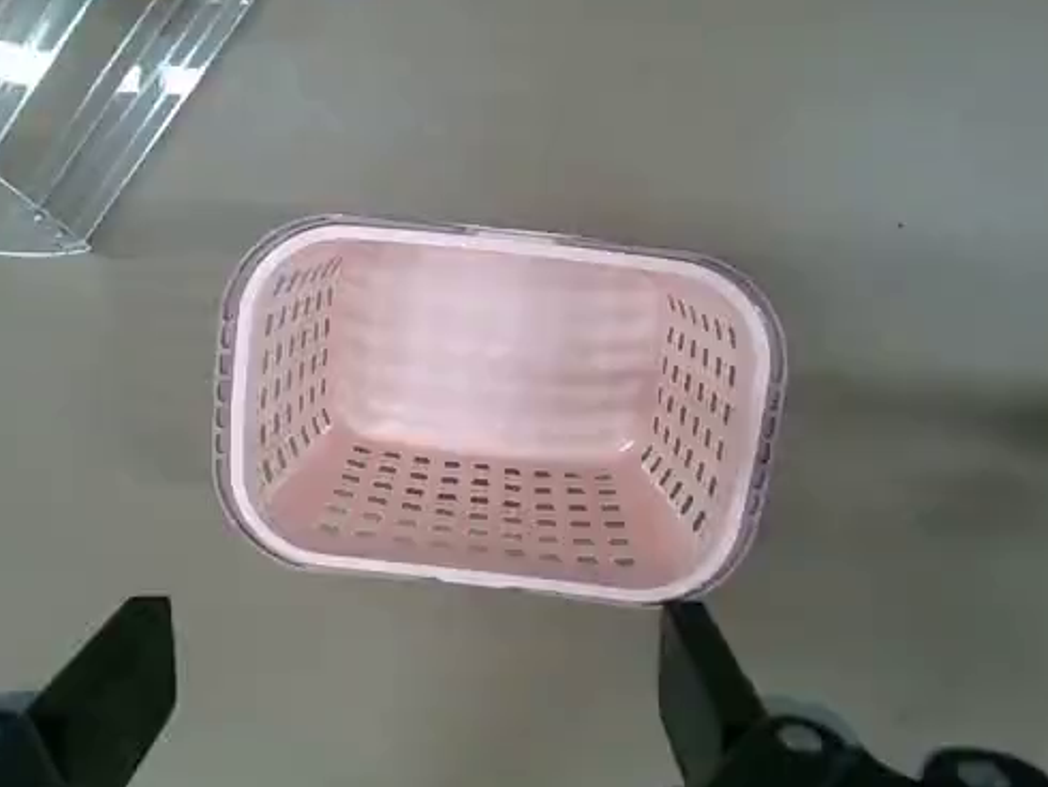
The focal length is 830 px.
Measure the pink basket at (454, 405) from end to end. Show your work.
Real size ≈ 29.6 cm
Endpoints: (217, 378), (770, 439)
Size in the image = sqrt((770 - 217)^2 + (439 - 378)^2) = 556 px
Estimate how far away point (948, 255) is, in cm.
59.1
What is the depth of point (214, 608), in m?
0.66
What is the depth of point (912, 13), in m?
0.56
